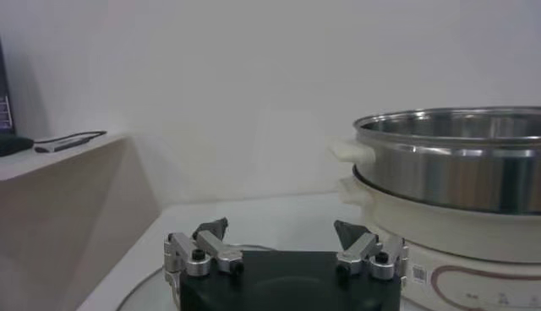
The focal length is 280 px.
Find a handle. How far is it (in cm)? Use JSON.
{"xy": [350, 151], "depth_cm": 36.1}
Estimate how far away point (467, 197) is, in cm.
27.3
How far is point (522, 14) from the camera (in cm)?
62.7
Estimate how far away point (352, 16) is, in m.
0.64
